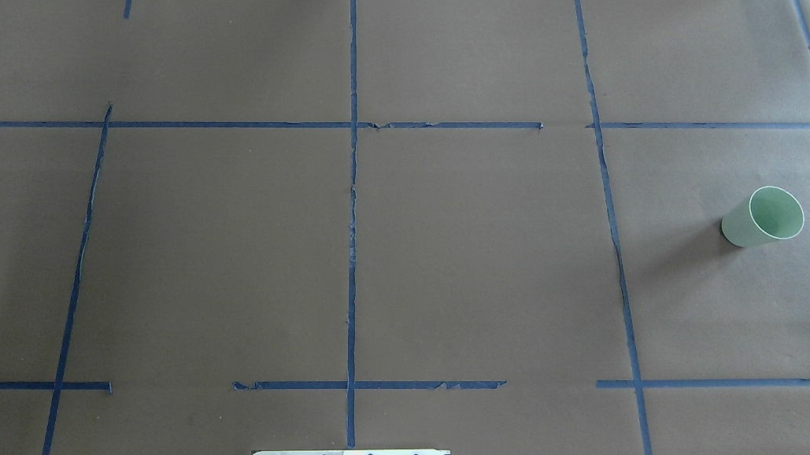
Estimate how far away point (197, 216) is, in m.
0.84
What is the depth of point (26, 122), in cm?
89.7
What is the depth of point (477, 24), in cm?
97.2
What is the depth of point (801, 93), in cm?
93.0
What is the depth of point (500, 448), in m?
0.73
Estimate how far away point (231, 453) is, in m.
0.72
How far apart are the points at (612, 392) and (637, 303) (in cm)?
13.2
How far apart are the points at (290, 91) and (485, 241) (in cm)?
40.1
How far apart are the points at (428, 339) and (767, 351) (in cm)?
48.2
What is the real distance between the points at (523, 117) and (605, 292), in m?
0.30
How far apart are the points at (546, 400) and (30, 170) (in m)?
0.85
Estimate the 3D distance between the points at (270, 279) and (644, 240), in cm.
56.3
